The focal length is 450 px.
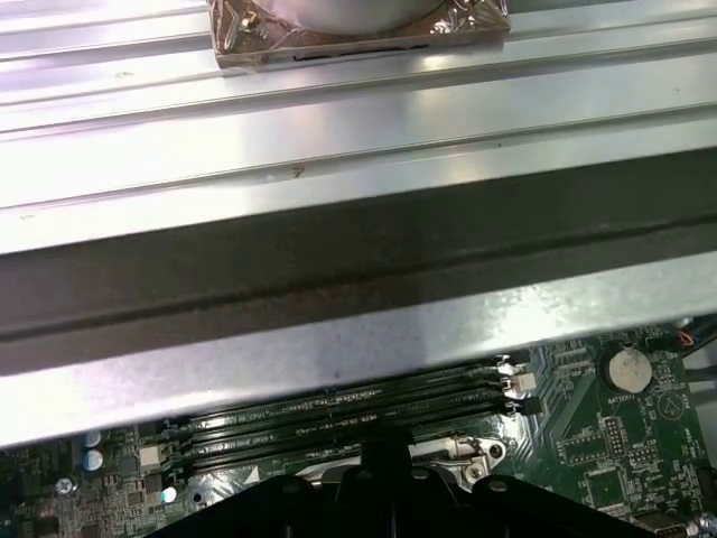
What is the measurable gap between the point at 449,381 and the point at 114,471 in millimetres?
145

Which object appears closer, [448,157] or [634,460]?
[634,460]

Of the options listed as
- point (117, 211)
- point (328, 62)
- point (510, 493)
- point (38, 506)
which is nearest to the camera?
point (510, 493)

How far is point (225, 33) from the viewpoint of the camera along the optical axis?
230mm

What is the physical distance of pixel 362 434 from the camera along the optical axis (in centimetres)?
18.8

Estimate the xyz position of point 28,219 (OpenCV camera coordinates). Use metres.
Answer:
(-0.162, -0.028, 0.217)

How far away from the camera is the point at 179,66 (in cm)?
23.9

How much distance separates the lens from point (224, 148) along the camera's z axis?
0.23 metres

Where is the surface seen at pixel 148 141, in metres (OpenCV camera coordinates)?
(-0.110, -0.070, 0.232)

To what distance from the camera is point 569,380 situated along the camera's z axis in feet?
0.66

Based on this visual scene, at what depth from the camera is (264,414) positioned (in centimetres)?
18.8

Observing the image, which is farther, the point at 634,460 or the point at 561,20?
the point at 561,20

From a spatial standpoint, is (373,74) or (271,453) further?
(373,74)

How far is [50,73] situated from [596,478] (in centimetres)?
33.7

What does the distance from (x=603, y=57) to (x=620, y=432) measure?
20.7 centimetres

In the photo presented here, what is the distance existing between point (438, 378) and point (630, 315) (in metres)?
0.08

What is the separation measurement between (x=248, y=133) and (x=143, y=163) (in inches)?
2.20

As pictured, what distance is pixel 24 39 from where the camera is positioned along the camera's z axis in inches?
9.38

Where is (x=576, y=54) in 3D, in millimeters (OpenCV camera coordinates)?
(127, -128, 254)

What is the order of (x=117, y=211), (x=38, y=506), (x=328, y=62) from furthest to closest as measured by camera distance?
(x=328, y=62) > (x=117, y=211) > (x=38, y=506)

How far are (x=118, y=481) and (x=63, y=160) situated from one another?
0.523 feet

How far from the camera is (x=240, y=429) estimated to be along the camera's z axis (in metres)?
0.19

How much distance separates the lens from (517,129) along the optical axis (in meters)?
0.24
